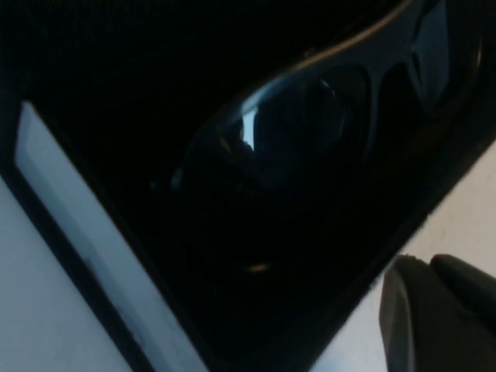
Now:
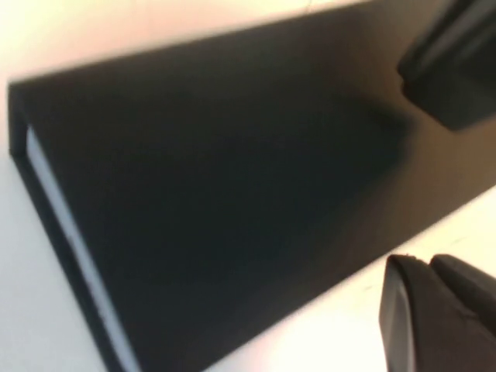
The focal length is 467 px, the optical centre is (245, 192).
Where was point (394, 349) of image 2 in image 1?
on the gripper
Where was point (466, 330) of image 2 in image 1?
on the gripper
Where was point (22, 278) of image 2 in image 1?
out of view
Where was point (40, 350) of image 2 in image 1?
out of view
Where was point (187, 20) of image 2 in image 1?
out of view
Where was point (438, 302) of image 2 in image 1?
on the gripper
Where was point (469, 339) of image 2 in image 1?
on the gripper
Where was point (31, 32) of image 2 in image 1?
out of view
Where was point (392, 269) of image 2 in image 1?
on the gripper
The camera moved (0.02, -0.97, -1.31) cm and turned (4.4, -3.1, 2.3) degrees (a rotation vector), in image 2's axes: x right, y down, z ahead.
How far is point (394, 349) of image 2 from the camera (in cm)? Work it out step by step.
Same point in image 1: it moves with the camera, so can't triangulate
Depth by eye ≈ 10.3 cm
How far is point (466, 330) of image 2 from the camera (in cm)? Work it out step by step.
Same point in image 1: it moves with the camera, so can't triangulate
Depth by eye ≈ 7.8 cm
